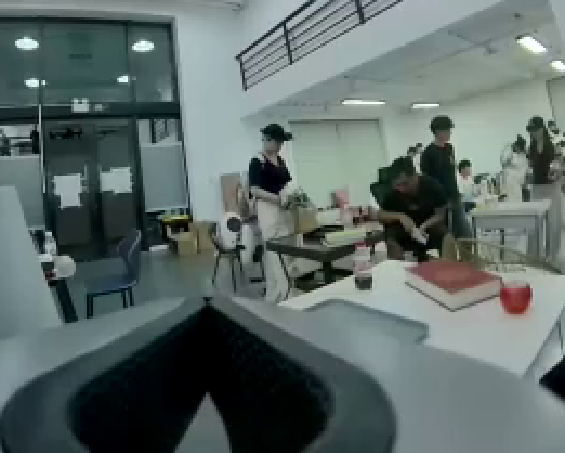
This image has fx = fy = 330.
The camera is separated from the spot at pixel (146, 135) by 5.36 metres.
In this image, the depth of the spot at pixel (195, 228) is roughly 5.29 metres.
The camera is separated from the spot at pixel (70, 113) by 4.51 metres.
The distance between the camera and the spot at pixel (397, 124) comes out to 7.61 metres.
Looking through the camera, the spot at pixel (466, 37) is about 3.57 metres away.
A straight line from the spot at pixel (466, 37) to the spot at pixel (226, 9) would be 4.63 metres long.
The depth of the spot at pixel (492, 113) is 6.06 metres.
